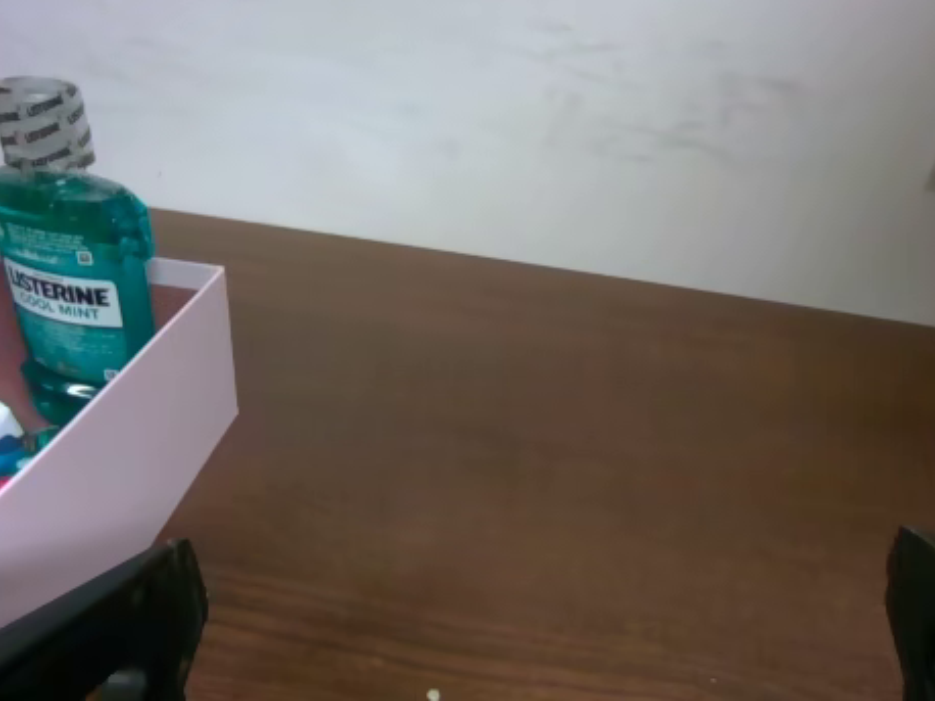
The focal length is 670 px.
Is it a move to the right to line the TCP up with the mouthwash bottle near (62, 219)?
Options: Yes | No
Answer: No
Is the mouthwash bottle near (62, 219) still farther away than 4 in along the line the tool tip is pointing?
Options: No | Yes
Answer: Yes
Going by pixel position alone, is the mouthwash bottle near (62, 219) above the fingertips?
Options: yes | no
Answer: yes
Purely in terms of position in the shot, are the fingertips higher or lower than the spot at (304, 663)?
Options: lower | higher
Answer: higher
